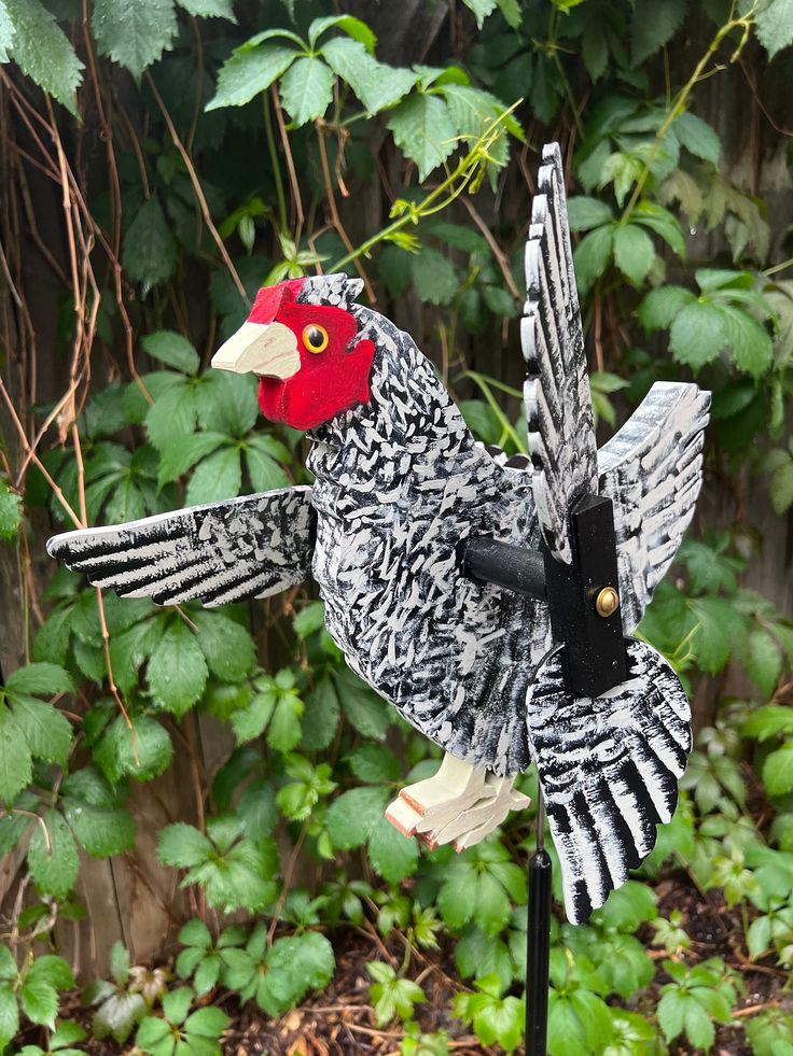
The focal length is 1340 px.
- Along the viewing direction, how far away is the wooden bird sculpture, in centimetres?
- around 76.2 centimetres
